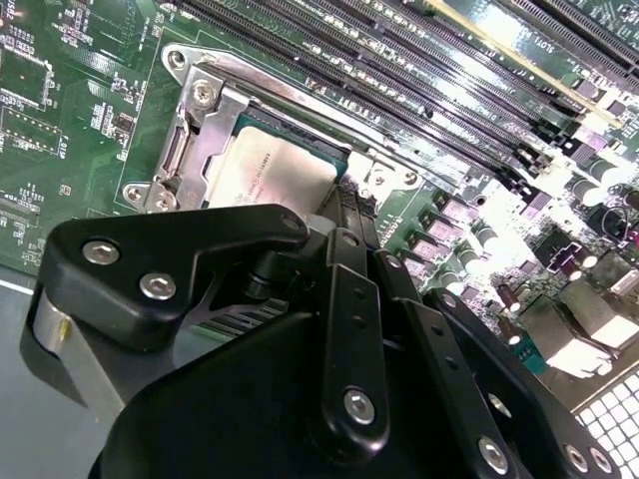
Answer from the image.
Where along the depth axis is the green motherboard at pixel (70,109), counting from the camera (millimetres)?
140

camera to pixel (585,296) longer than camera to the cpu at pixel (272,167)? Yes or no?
yes

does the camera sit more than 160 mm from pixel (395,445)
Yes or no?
no

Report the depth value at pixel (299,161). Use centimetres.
14

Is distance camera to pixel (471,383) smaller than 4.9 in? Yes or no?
yes

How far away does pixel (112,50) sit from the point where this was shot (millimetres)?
130

